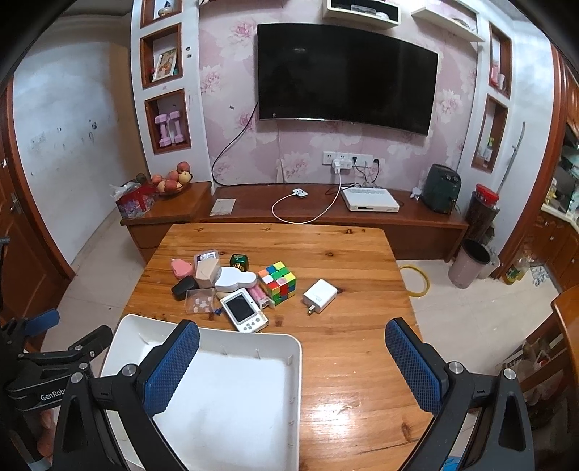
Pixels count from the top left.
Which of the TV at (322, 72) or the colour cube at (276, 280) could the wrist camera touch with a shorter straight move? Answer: The colour cube
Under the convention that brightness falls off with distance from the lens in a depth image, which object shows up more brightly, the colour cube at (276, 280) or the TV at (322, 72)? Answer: The colour cube
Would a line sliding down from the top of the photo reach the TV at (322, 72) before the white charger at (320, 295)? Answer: Yes
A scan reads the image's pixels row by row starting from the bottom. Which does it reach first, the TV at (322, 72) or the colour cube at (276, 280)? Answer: The colour cube
